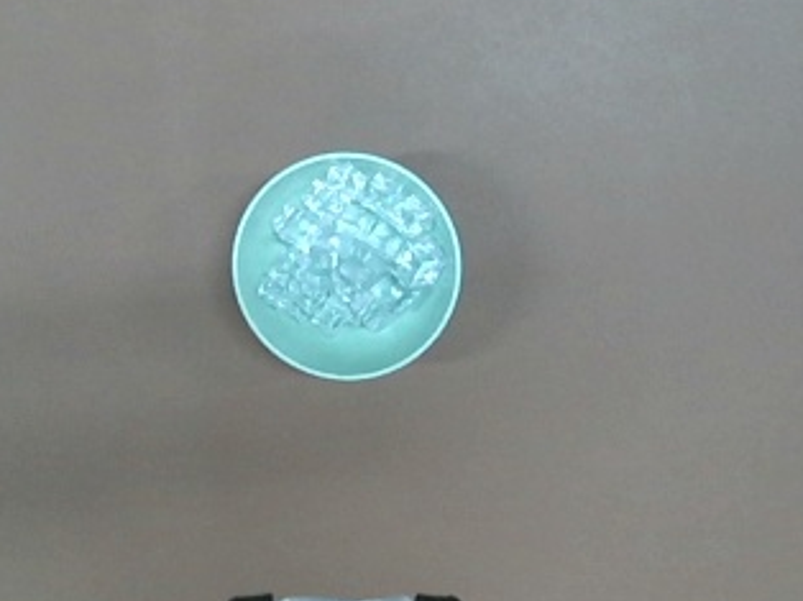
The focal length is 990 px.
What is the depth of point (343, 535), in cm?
66.0
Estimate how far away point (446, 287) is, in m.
0.586
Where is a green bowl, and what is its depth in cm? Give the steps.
Position in the image: (354, 351)
Endpoints: (233, 267), (461, 267)
Apparent span = 461 - 233 = 228 px
Actual span ≈ 13.5 cm
Depth = focal length × actual span / apparent span = 990 × 13.5 / 228 = 58.6 cm
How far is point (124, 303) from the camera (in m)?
0.640
